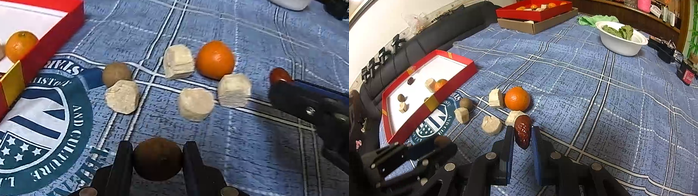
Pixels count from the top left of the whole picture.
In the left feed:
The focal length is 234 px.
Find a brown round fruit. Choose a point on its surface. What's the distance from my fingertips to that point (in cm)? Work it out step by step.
Where the fingertips would meet: at (152, 150), depth ≈ 13.1 cm
Brown round fruit: at (157, 158), depth ≈ 11.0 cm
Forward = object depth - fingertip depth = 11.0 - 13.1 = -2.1 cm
Right of the fingertips ≈ 0.2 cm
Down from the fingertips ≈ -0.1 cm
Total distance = sqrt(forward^2 + right^2 + down^2) = sqrt((-2.1)^2 + 0.2^2 + (-0.1)^2) = 2.1 cm
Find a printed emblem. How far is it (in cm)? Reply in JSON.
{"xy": [38, 124], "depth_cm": 15.5}
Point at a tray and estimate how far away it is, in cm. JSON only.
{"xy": [45, 55], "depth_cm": 19.8}
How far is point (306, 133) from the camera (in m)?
0.173
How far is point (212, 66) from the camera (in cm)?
19.2
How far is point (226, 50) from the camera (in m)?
0.194
